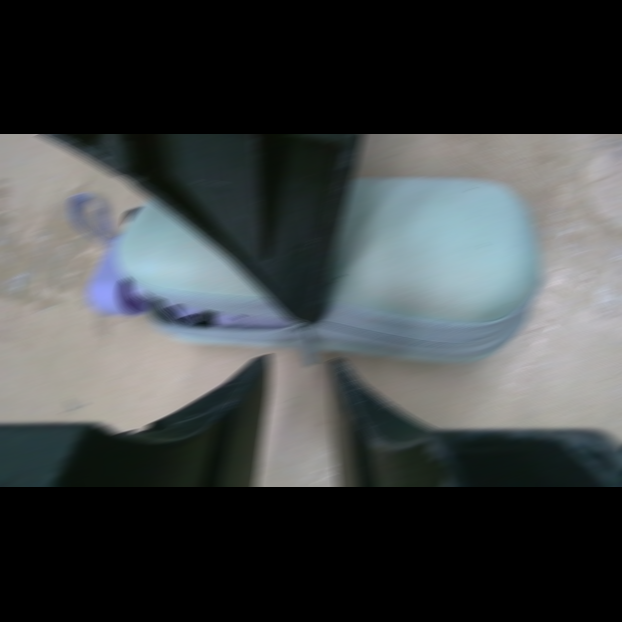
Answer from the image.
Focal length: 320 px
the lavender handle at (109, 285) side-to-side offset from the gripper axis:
10 cm to the left
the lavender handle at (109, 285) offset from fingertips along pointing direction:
4 cm
